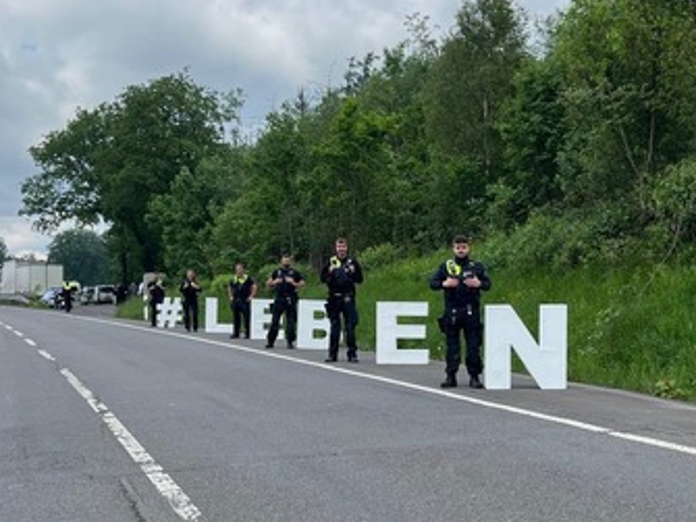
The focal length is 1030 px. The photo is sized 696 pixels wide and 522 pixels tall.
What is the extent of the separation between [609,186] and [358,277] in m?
8.92

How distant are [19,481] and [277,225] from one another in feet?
128

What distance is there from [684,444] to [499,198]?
25.3 m

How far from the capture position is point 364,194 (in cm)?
3950

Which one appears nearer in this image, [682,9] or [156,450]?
[156,450]

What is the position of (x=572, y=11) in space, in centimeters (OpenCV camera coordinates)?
(588, -647, 2746)

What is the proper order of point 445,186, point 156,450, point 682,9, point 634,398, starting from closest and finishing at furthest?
1. point 156,450
2. point 634,398
3. point 682,9
4. point 445,186

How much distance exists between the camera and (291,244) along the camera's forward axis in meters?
45.8

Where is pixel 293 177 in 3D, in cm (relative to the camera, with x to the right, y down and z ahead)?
(-225, -344, 4392)

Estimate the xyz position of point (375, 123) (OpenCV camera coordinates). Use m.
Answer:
(1.00, -4.94, 38.10)

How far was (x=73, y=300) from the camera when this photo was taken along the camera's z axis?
2938 inches

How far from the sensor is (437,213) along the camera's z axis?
3756cm

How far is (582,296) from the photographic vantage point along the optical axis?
17.7m

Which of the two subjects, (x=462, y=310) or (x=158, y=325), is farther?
(x=158, y=325)

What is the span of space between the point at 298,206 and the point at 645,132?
932 inches

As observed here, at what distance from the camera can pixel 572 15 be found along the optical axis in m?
27.1

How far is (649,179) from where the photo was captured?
18414mm

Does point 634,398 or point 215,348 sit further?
point 215,348

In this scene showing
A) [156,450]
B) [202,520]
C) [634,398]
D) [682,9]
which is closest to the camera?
[202,520]

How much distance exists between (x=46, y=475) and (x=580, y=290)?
12.3 m

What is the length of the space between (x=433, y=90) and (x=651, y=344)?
2803 centimetres

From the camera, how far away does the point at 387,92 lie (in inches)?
2255

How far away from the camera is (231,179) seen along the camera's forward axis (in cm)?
6701
